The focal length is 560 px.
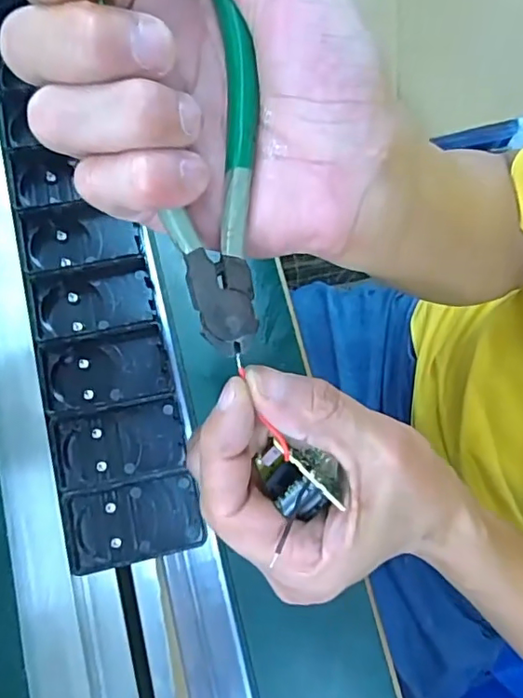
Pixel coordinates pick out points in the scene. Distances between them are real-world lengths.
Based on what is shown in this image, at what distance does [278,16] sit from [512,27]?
0.60m

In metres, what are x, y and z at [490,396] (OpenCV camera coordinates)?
(0.179, 0.037, 0.436)

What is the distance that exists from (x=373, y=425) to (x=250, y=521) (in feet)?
0.19

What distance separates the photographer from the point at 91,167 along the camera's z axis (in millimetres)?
171

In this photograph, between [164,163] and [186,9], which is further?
[186,9]

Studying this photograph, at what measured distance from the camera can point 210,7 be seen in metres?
0.19

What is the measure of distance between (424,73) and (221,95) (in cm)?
54.9

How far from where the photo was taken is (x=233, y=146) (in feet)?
0.62

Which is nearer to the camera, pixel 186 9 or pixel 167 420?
pixel 186 9

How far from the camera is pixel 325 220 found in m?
0.20

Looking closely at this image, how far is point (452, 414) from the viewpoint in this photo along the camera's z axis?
46.0 cm

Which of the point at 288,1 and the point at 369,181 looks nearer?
the point at 288,1

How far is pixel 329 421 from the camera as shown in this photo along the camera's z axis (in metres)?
0.20

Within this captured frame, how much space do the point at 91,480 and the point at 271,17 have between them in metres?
0.25

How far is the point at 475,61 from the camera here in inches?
25.91

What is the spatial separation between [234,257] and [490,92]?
0.66 metres

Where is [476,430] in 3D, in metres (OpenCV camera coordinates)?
(0.168, 0.064, 0.439)

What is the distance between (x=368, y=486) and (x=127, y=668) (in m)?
0.20

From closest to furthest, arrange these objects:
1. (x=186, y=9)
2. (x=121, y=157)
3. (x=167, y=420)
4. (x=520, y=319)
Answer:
(x=121, y=157) < (x=186, y=9) < (x=167, y=420) < (x=520, y=319)

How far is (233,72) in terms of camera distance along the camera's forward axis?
0.617ft

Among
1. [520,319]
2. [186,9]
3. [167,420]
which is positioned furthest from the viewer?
[520,319]

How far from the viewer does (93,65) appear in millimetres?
156

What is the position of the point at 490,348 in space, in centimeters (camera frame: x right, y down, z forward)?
(18.2, 0.0, 44.4)
